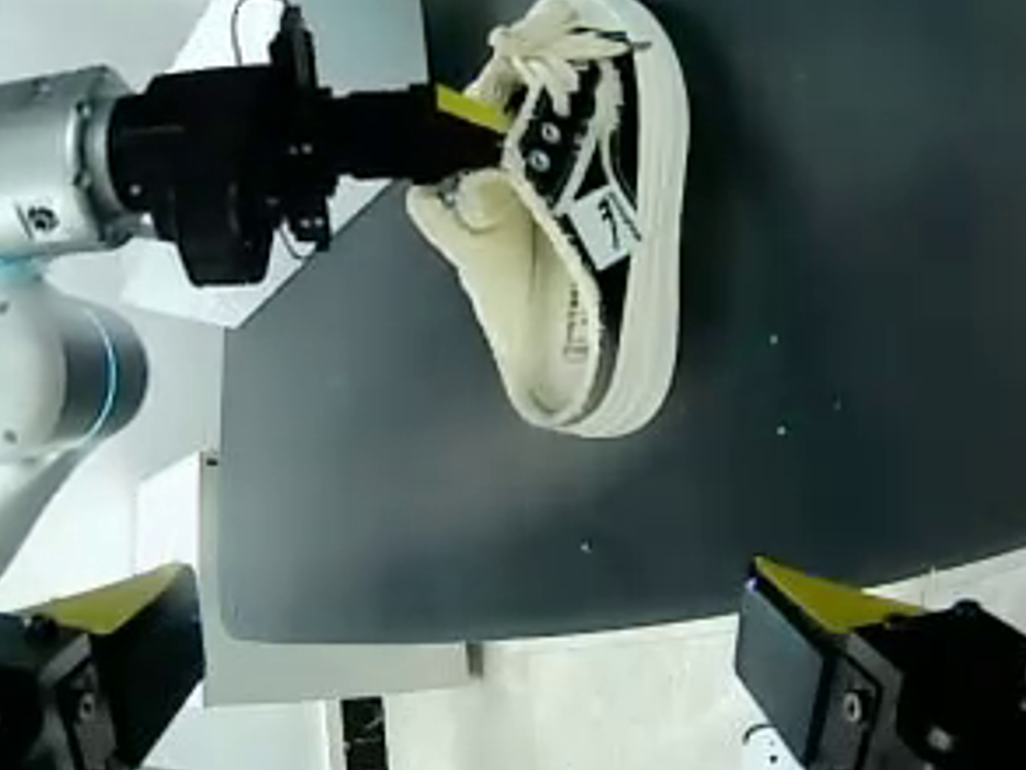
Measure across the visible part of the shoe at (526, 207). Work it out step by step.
True size: about 13.8 cm
Opposite edges: (407, 200), (680, 217)
Size in pixels = sqrt((680 - 407)^2 + (217 - 200)^2) = 274 px
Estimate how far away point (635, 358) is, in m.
0.338
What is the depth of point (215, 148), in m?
0.291
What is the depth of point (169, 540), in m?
1.233
